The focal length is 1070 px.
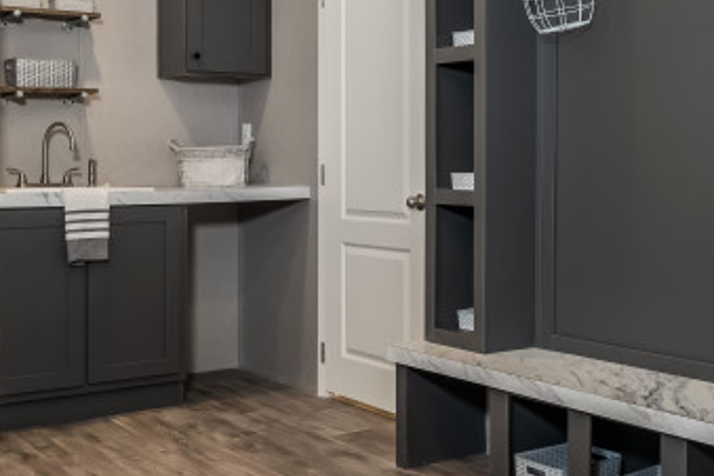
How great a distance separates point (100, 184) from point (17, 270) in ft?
3.20

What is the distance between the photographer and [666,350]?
3.35 metres

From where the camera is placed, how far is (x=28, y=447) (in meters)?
4.25

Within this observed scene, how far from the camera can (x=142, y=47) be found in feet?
17.7

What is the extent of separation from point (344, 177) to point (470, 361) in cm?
158

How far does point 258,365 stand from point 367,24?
198cm

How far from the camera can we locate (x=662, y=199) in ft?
11.0

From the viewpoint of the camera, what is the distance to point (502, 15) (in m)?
3.59

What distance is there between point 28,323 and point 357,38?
1891mm

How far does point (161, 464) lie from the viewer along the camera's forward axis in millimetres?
4013

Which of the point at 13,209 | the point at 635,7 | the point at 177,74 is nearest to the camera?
the point at 635,7

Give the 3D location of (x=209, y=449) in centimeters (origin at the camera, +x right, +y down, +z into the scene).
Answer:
(-58, 83, 422)

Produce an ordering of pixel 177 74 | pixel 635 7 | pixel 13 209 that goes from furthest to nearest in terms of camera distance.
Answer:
pixel 177 74 > pixel 13 209 > pixel 635 7

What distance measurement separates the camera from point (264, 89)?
18.2 feet

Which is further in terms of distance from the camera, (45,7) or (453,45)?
(45,7)

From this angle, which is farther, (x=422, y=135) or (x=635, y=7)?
(x=422, y=135)

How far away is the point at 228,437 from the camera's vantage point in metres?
4.41

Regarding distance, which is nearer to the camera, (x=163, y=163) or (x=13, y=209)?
(x=13, y=209)

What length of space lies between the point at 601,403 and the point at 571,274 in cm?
66

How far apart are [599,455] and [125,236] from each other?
7.66ft

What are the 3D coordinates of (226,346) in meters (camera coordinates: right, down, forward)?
(-0.71, 0.58, 5.79)

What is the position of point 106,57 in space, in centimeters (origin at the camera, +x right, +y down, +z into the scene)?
(-126, -91, 529)

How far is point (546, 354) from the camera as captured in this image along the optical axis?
364 cm
